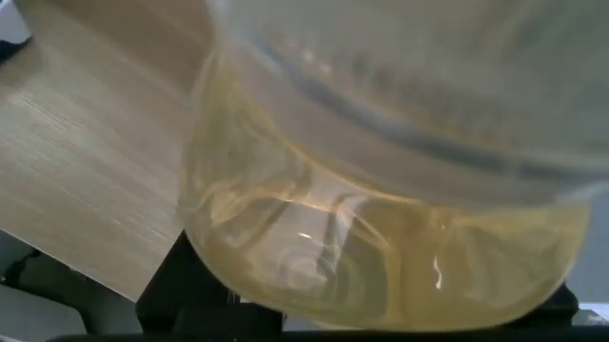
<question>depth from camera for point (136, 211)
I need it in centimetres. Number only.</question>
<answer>39.7</answer>
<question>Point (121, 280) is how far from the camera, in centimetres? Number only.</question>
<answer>36.5</answer>
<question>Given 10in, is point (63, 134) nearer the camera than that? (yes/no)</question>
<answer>no</answer>
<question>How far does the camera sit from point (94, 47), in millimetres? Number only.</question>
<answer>450</answer>
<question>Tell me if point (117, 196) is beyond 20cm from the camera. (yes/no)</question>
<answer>yes</answer>
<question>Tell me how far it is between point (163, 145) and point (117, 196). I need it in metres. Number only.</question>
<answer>0.090</answer>
